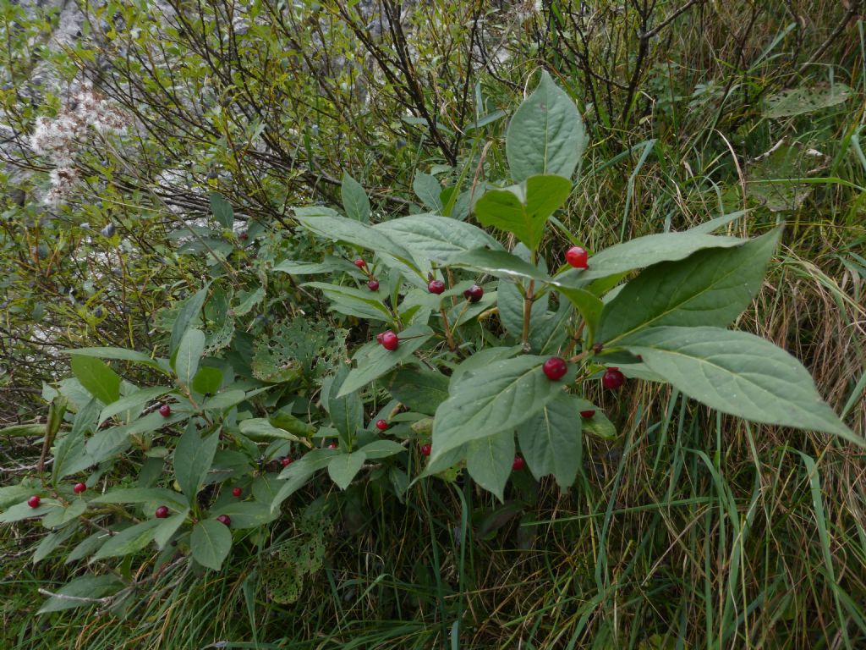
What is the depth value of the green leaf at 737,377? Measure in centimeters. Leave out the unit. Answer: 26.6
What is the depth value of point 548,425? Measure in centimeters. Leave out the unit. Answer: 37.9
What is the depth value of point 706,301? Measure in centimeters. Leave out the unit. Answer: 30.5
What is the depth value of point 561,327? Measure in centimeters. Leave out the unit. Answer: 38.5
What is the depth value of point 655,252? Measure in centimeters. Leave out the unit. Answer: 29.5
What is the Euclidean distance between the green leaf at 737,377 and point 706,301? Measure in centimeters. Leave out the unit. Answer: 5.2
